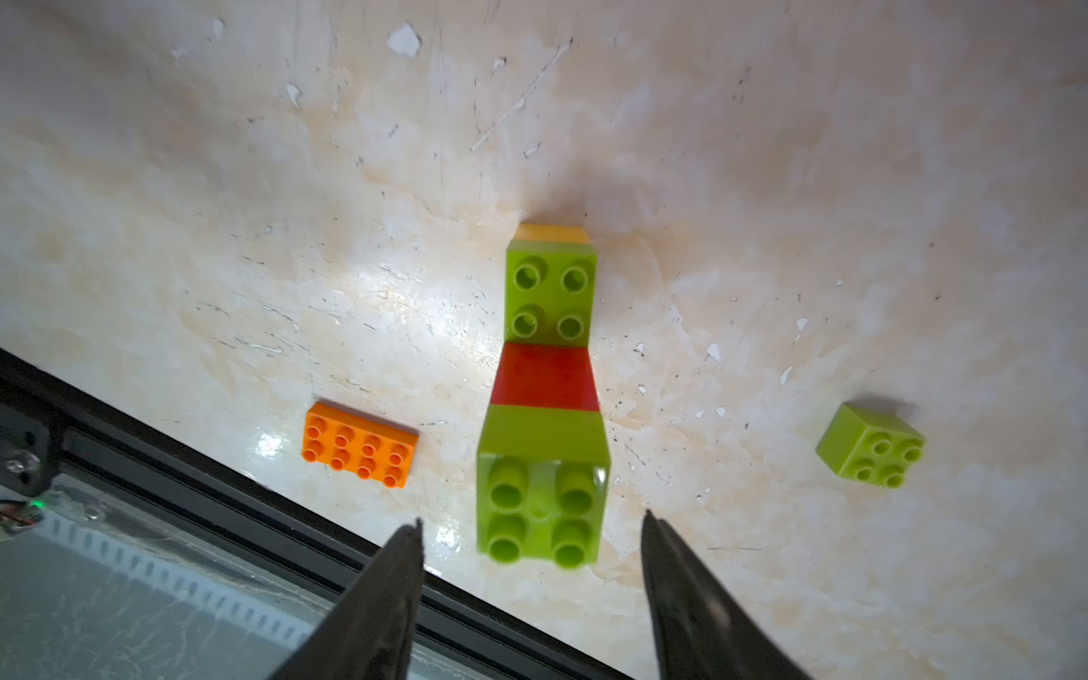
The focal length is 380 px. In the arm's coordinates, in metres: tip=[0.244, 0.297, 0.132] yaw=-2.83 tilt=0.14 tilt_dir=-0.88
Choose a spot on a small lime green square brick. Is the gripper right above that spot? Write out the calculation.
Small lime green square brick: pixel (870, 445)
Where the gripper would land: (533, 545)
Gap right in the picture ≈ 0.165 m
Gap up in the picture ≈ -0.035 m (measured parallel to the ground, though from here the point appears above the landing spot)
Picture right, in the arm's axes = (cos(yaw), sin(yaw)) = (cos(-2.83), sin(-2.83)) = (-0.952, -0.307)
Picture up, in the arm's axes = (-sin(yaw), cos(yaw)) = (0.307, -0.952)
Move = gap right · picture right + gap up · picture up = 0.165 · (-0.952, -0.307) + (-0.035) · (0.307, -0.952) = (-0.168, -0.017) m
Target = tip + move = (0.244, 0.297) + (-0.168, -0.017) = (0.076, 0.280) m
Length of the move = √((-0.168)² + (-0.017)²) = 0.169 m
Lined up (within 0.02 m)? 0.169 ≥ 0.02, so no
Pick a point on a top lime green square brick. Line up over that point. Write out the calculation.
Top lime green square brick: pixel (542, 506)
Where the gripper would land: (533, 545)
Gap right in the picture ≈ 0.003 m
Gap up in the picture ≈ 0.012 m
Picture right, in the arm's axes = (cos(yaw), sin(yaw)) = (cos(-2.83), sin(-2.83)) = (-0.952, -0.307)
Picture up, in the arm's axes = (-sin(yaw), cos(yaw)) = (0.307, -0.952)
Move = gap right · picture right + gap up · picture up = 0.003 · (-0.952, -0.307) + 0.012 · (0.307, -0.952) = (0.001, -0.012) m
Target = tip + move = (0.244, 0.297) + (0.001, -0.012) = (0.245, 0.285) m
Length of the move = √(0.001² + (-0.012)²) = 0.012 m
Lined up before moving (within 0.02 m)? 0.012 < 0.02, so yes
